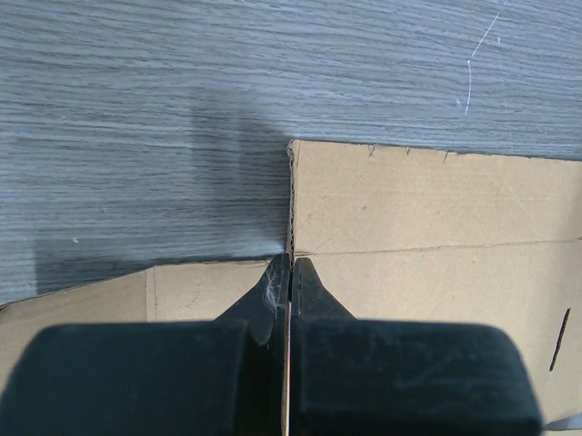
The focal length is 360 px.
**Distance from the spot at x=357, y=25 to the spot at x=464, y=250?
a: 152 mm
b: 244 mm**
a

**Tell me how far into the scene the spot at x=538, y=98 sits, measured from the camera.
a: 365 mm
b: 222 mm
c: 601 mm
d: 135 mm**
b

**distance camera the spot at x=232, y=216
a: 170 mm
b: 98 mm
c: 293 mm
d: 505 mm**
a

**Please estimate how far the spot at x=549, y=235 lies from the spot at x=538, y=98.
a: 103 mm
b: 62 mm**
a

